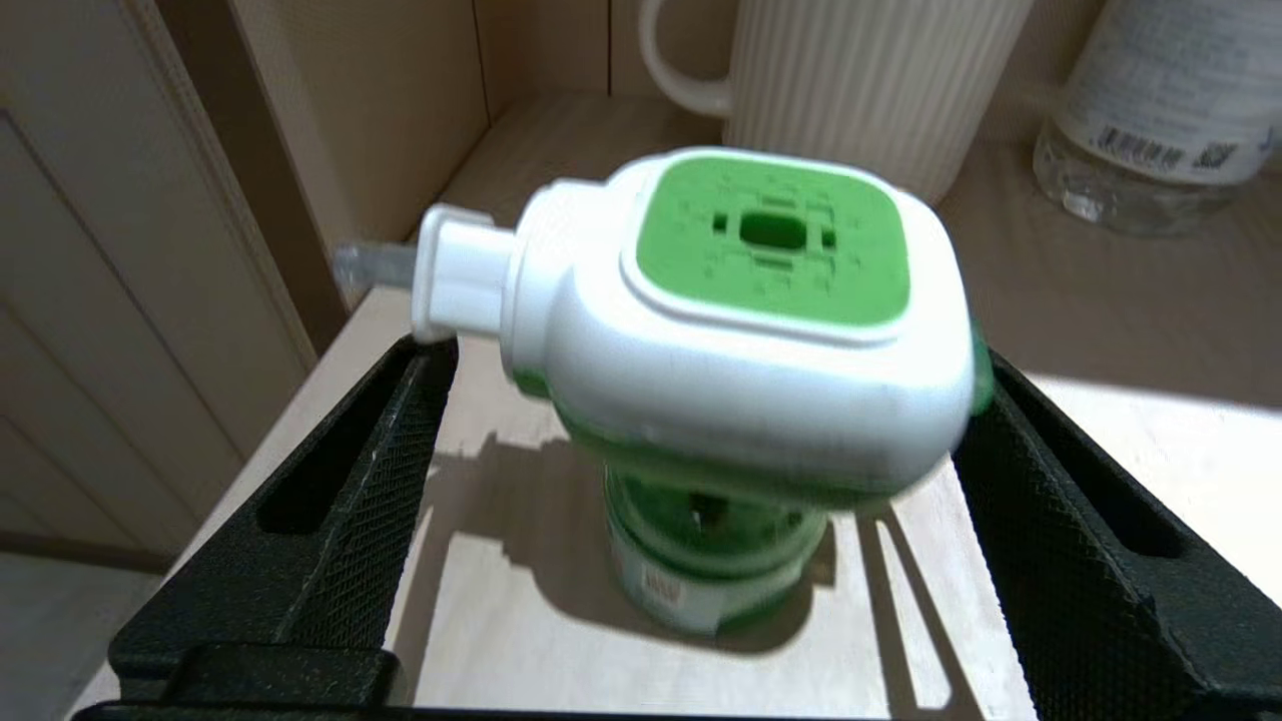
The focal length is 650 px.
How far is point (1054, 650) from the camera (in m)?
0.081
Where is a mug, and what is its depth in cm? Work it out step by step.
Pixel: (856, 88)
Edges: (674, 101), (988, 101)
Span in pixels = 988 - 674 = 314 px
Real span ≈ 10.4 cm
Distance = focal length · real span / span in pixels = 650 · 10.4 / 314 = 21.5 cm
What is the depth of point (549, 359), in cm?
8.6
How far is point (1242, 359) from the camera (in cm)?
20.1
